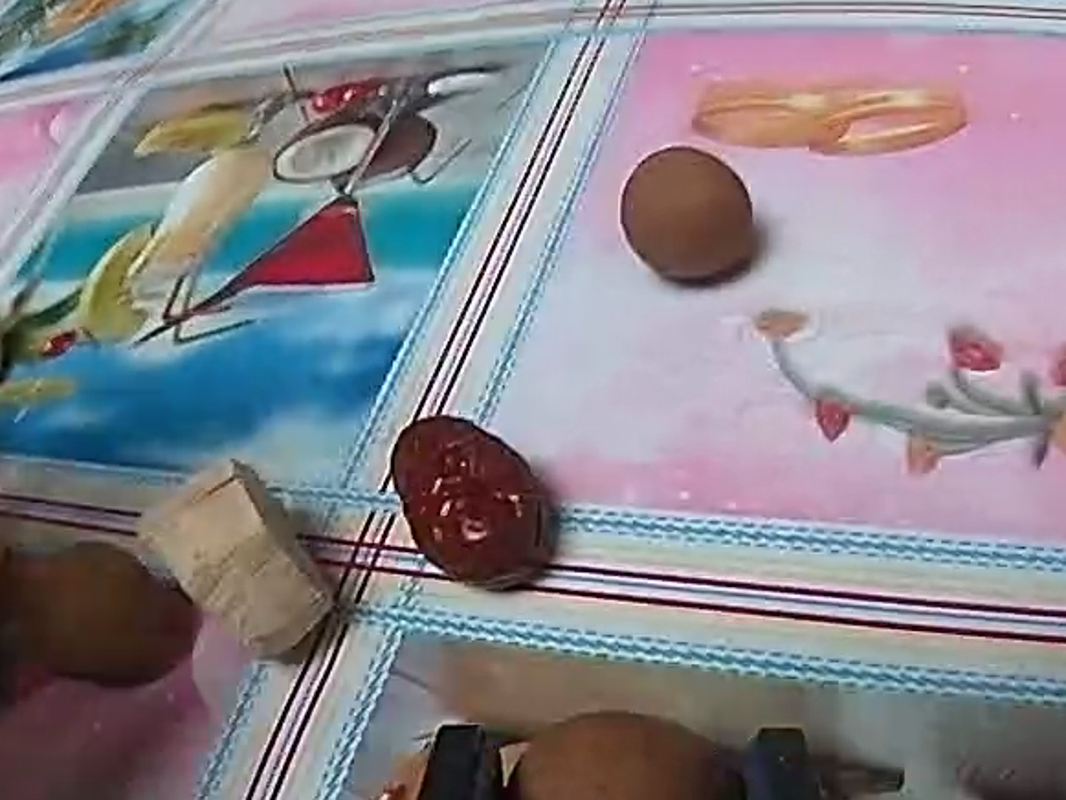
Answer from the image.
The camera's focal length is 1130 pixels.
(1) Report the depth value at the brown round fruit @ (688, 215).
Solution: 17.7 centimeters
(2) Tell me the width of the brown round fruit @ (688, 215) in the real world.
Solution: 2.1 centimeters
